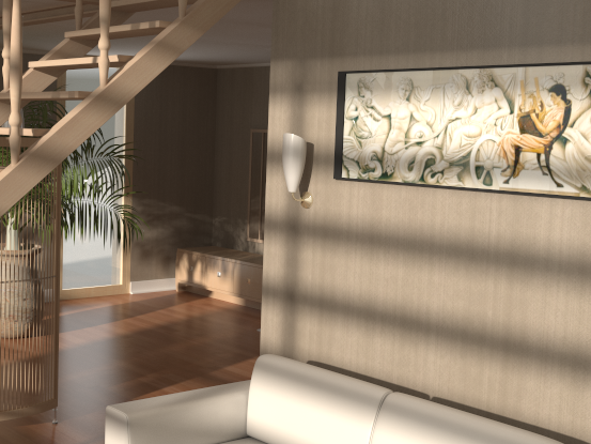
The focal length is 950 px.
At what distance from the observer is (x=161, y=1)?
15.4 ft

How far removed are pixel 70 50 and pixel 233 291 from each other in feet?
15.3

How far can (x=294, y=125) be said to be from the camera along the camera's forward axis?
4579mm

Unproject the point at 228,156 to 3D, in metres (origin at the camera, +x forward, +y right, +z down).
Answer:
(10.14, -0.72, -0.70)

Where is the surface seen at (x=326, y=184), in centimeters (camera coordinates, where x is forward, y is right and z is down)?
(444, 14, -17)

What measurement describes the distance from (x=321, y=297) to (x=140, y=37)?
350 centimetres

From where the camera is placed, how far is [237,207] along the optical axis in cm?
1006

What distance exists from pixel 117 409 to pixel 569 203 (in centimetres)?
191

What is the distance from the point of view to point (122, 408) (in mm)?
3804

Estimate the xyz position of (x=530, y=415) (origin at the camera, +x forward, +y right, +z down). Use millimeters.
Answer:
(3710, 883, 732)

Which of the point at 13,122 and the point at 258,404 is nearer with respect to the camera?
the point at 13,122

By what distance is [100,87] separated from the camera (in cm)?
406

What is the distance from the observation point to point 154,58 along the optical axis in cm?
420

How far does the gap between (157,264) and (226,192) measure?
1082 mm

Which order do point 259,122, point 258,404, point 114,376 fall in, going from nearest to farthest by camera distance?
point 258,404
point 114,376
point 259,122

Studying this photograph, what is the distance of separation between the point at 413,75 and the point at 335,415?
1.44 metres

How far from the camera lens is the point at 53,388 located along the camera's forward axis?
5.32 meters

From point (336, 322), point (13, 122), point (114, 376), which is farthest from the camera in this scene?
point (114, 376)

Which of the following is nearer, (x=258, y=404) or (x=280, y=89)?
(x=258, y=404)

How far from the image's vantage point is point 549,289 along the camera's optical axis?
143 inches

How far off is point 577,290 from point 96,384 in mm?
3648

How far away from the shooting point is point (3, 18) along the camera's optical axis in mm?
4681

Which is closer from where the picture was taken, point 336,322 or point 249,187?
point 336,322
